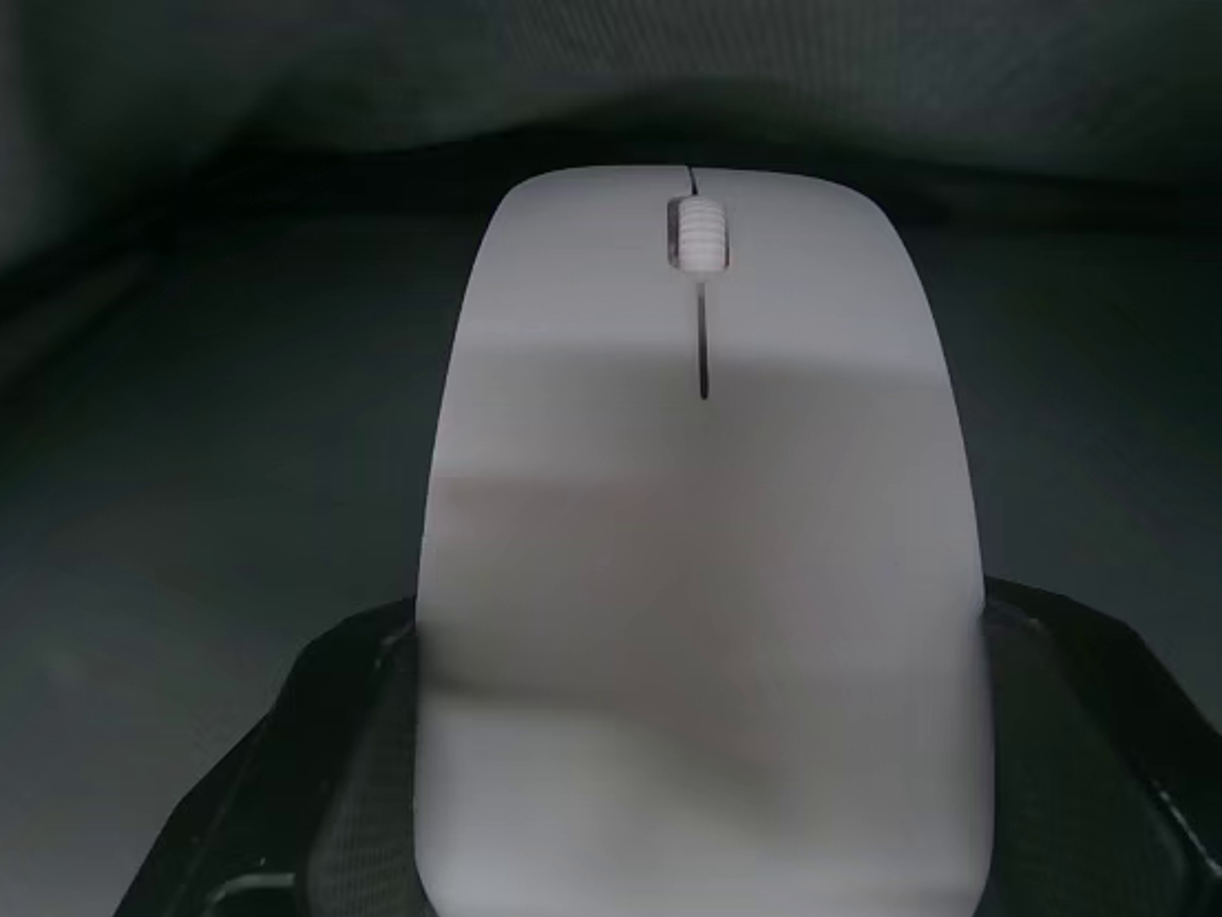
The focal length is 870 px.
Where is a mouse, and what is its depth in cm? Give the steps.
Pixel: (706, 774)
Endpoints: (418, 594), (982, 594)
Size in the image = 982 - 418 = 564 px
Actual size ≈ 5.3 cm
Depth = focal length × actual size / size in the image = 870 × 5.3 / 564 = 8.2 cm
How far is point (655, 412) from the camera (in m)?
0.089
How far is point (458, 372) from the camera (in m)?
0.092
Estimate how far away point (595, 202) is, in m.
0.106
